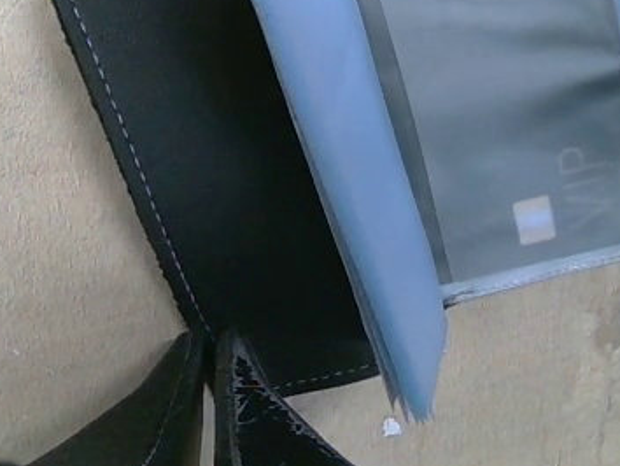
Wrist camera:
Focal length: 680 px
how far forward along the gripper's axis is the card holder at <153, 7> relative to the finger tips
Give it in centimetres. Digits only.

4.3

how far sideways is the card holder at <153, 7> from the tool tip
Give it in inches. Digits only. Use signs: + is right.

-0.4

